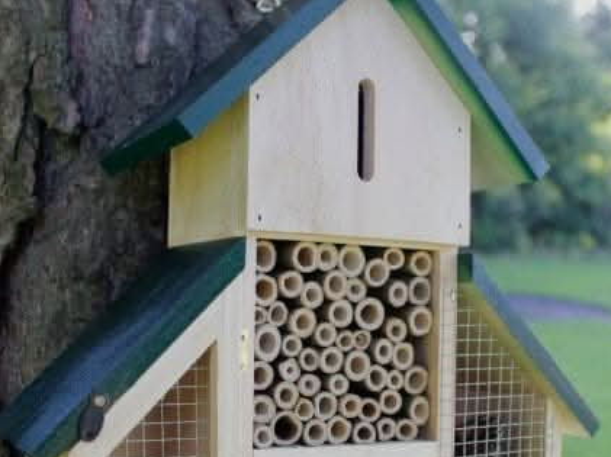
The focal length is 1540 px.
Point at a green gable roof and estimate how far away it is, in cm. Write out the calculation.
Position in the image: (308, 15)
Opposite edges: (103, 158), (478, 67)
Size in pixels = sqrt((478 - 103)**2 + (158 - 67)**2) = 386 px
Actual size ~ 20.2 cm
Depth = focal length * actual size / size in pixels = 1540 * 20.2 / 386 = 80.6 cm
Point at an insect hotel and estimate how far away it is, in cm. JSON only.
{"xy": [302, 402], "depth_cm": 82.5}
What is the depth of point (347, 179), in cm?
81.2
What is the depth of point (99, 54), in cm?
87.9
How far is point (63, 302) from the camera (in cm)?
87.4
